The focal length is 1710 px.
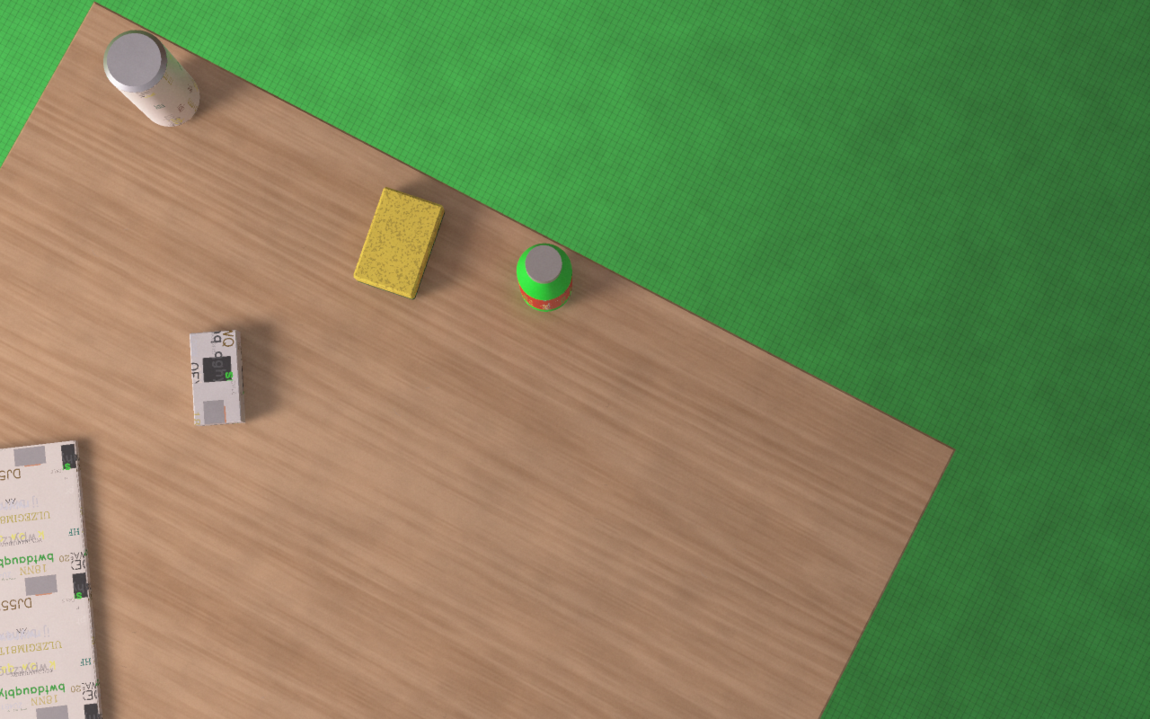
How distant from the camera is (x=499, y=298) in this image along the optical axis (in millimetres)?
1535

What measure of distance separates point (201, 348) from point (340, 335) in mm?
121

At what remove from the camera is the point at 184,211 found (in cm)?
154.2

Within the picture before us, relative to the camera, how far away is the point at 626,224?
2287 millimetres

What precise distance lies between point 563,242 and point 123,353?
2.825ft

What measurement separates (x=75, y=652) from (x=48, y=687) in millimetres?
38

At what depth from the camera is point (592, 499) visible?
151.9 centimetres

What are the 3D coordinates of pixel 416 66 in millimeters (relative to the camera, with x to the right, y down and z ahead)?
(-213, -393, 2306)

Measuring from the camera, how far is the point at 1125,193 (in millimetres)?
2291

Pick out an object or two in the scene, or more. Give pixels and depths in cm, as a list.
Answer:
- can (151, 77): 141.7 cm
- box (217, 377): 150.8 cm

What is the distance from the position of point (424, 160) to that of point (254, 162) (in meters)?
0.758

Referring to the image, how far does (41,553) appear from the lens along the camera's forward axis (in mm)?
1505

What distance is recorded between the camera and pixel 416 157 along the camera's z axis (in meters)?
2.294

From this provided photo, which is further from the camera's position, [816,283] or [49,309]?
[816,283]

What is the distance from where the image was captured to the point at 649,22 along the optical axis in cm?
231.2

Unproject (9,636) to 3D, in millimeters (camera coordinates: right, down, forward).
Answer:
(-495, 242, 1499)

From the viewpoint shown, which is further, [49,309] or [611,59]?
[611,59]
